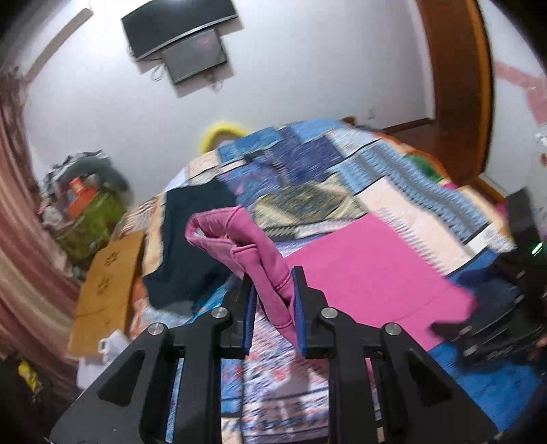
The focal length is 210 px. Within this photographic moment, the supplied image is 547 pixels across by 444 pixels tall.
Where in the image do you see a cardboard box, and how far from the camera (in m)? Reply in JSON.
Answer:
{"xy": [106, 283], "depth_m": 0.536}

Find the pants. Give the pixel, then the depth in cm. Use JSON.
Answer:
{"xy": [358, 266], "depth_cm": 27.1}

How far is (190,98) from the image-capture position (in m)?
1.198

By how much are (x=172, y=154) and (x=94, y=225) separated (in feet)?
2.601

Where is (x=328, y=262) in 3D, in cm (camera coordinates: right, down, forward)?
(7.9, 6.2, 29.7)

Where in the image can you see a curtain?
(21, 239)

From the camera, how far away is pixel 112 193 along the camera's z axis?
52.27 inches

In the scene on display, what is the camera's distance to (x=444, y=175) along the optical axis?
0.372m

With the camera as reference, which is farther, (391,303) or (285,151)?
(285,151)

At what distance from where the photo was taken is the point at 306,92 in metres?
1.362

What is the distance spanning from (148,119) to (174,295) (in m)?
1.397

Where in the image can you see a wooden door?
[454, 85]

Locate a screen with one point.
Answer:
(179,20)

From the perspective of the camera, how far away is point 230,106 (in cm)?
130.9

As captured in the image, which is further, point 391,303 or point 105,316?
point 105,316

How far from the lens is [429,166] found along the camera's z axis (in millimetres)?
399

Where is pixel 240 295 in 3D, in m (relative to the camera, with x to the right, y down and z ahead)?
(-0.015, 0.034, 0.089)

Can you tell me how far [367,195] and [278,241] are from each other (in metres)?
0.236

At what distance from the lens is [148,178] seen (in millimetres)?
1445

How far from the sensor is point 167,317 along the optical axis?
1.228ft

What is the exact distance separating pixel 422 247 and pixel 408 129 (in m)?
2.098

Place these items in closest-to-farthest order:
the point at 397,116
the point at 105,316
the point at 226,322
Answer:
the point at 226,322
the point at 105,316
the point at 397,116
